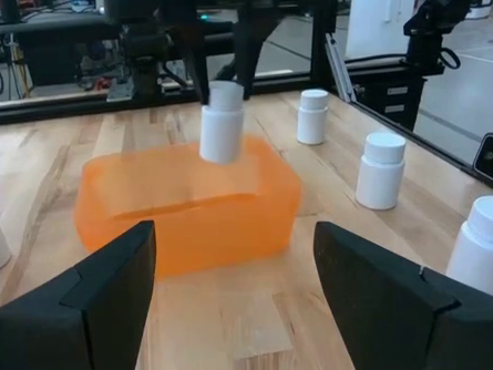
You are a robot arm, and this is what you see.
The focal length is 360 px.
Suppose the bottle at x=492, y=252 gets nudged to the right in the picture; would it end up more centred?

No.

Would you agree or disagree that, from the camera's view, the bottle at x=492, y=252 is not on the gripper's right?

Disagree.

